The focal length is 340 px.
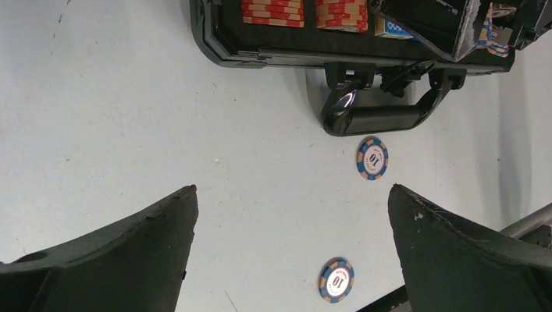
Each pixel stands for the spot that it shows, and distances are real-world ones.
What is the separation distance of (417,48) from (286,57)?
120 millimetres

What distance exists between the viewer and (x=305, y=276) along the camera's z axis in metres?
0.291

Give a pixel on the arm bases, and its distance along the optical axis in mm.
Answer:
(461,275), 82 mm

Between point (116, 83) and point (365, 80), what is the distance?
0.168m

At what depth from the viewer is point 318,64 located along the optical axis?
9.40 inches

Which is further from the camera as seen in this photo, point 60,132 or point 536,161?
point 536,161

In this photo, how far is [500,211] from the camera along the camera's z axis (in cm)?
45.4

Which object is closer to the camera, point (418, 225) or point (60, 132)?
point (418, 225)

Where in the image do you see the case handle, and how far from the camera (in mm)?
(375, 115), 289 mm

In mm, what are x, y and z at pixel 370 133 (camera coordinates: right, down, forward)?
(87, -20, 303)

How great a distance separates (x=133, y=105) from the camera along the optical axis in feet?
0.702

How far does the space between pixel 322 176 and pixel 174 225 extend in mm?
186

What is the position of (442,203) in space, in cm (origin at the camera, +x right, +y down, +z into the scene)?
(19.5, 5.5, 38.2)

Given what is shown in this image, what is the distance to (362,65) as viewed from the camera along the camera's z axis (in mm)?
239

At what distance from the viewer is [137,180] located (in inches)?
8.62

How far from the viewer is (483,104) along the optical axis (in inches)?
16.22

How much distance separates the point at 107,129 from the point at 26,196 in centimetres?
5.5

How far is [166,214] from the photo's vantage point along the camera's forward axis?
11.6cm

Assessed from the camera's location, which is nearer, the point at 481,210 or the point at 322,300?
the point at 322,300
